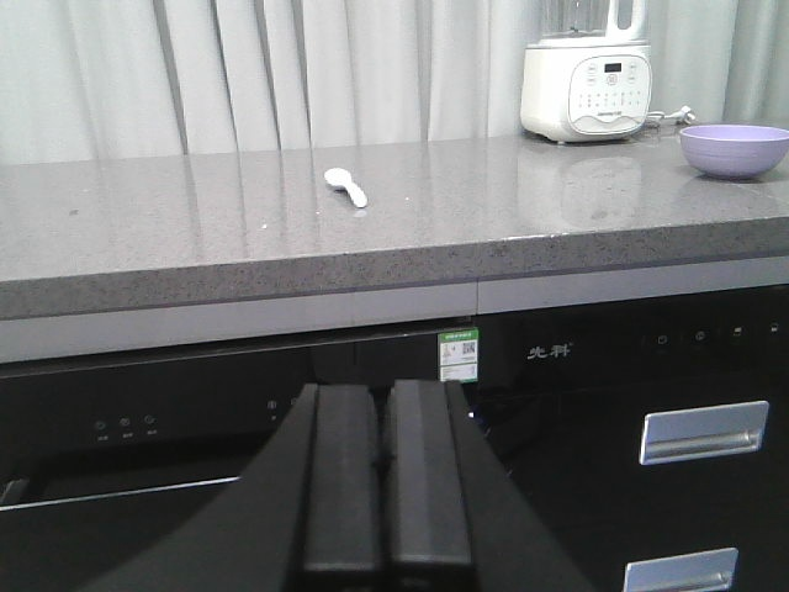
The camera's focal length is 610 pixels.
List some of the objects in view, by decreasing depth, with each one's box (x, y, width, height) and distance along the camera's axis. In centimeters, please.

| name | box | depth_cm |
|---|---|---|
| white curtain | [0, 0, 789, 164] | 113.8 |
| white blender | [520, 0, 132, 142] | 104.1 |
| white spoon | [324, 168, 43, 40] | 87.1 |
| purple bowl | [681, 125, 108, 54] | 78.5 |

